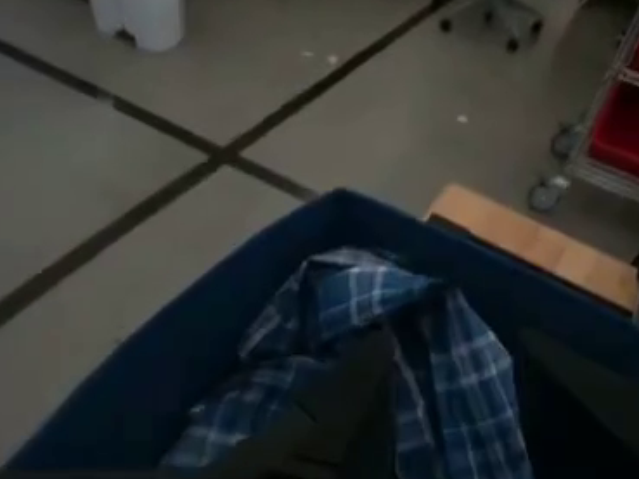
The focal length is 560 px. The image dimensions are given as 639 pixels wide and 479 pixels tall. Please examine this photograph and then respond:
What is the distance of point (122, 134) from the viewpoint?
2031 millimetres

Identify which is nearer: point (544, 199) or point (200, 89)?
point (544, 199)

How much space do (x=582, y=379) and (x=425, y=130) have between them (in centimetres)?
214.5

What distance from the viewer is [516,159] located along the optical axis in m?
2.058

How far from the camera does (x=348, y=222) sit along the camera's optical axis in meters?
0.410

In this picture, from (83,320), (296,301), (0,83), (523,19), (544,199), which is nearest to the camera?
(296,301)

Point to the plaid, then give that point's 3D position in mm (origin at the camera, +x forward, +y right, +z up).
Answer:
[445, 408], at (322, 75, -101)

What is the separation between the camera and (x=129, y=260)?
1.641 m

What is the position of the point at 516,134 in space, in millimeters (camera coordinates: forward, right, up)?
(2179, 795, 426)

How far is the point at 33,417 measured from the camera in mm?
1316

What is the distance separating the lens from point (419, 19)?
2817mm

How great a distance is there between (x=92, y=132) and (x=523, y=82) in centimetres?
177.5

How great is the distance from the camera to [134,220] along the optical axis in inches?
69.00

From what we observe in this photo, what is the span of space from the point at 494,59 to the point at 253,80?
3.730ft

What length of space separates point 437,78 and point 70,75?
4.710 ft

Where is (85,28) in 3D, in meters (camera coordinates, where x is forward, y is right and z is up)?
(2.484, -0.939, 0.862)

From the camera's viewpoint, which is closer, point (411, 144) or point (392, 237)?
point (392, 237)

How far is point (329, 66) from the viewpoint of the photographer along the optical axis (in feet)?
7.956
